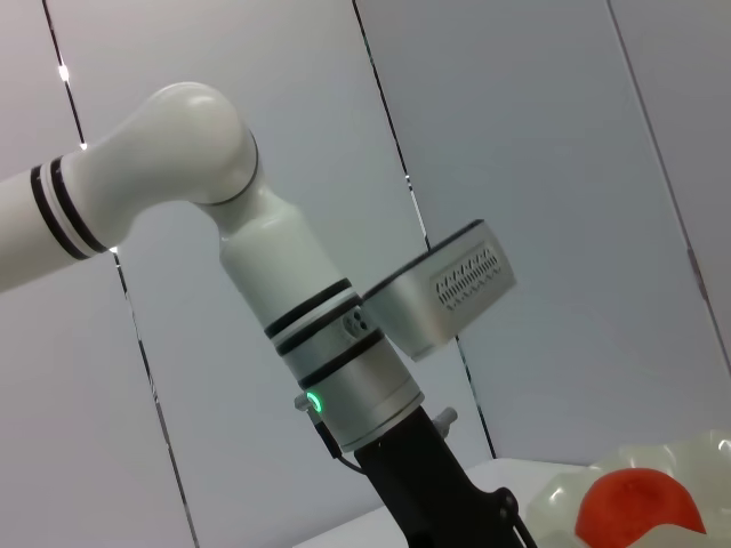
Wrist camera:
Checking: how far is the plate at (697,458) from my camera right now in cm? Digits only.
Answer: 58.3
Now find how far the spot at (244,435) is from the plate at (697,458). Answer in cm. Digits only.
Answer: 50.4
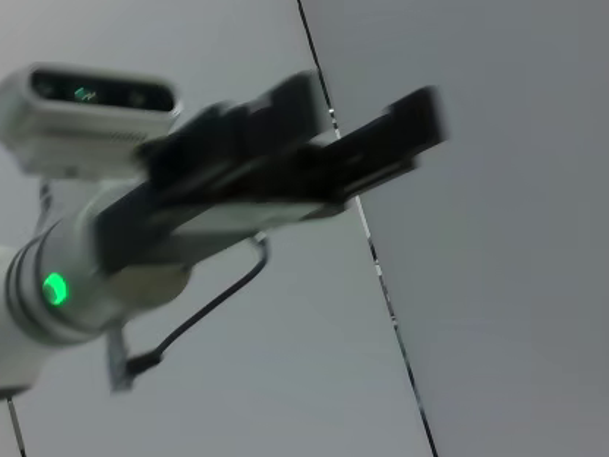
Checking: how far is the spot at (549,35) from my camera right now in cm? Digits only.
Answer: 69.2
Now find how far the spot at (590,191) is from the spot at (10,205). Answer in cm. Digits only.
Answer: 51.8
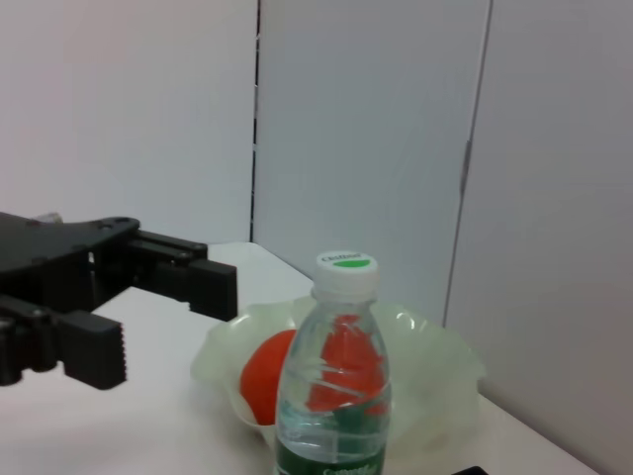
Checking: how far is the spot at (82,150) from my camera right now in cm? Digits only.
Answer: 75.0
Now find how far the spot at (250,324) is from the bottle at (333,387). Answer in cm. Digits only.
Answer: 23.5
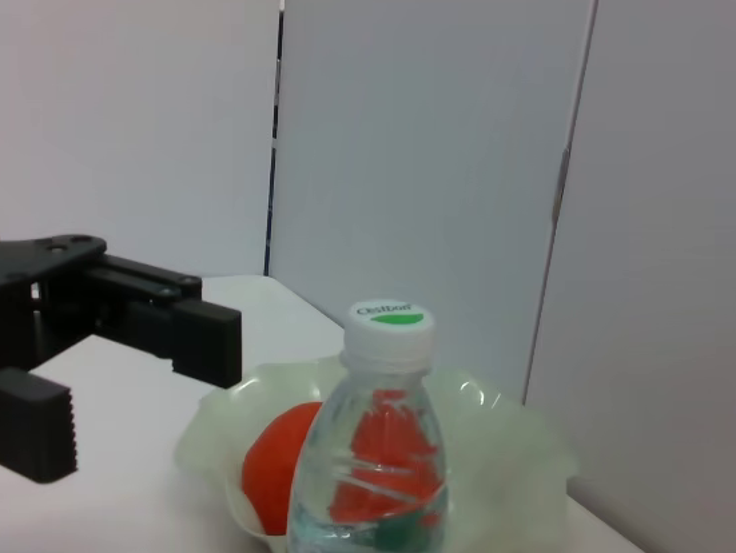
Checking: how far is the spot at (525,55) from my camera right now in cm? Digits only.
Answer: 53.0
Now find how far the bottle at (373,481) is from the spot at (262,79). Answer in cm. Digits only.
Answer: 61.1
